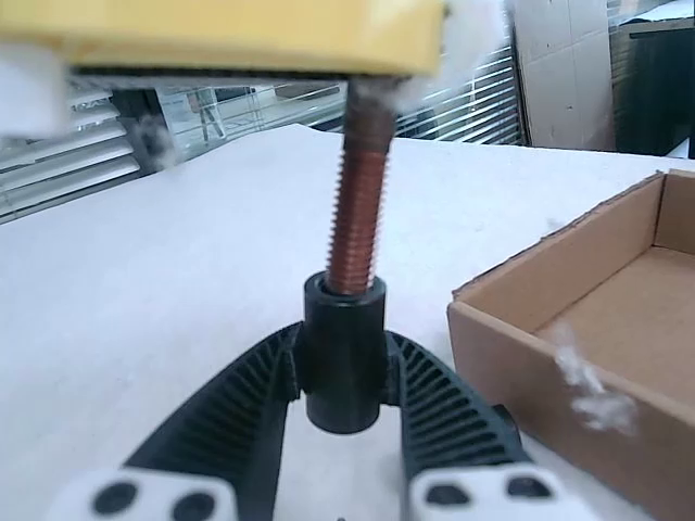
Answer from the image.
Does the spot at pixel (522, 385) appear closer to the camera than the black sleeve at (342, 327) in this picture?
no
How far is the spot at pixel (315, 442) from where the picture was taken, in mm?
181 millimetres
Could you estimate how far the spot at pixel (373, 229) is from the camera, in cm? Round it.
10 centimetres
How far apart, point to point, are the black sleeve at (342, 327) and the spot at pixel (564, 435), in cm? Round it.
10 centimetres
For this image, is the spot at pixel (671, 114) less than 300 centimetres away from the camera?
yes
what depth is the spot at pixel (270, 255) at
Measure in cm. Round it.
32 centimetres
